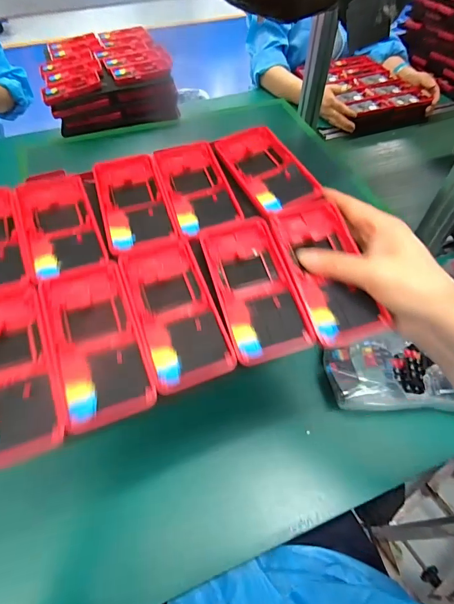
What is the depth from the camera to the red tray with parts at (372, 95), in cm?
103.7
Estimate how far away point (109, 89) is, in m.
0.805
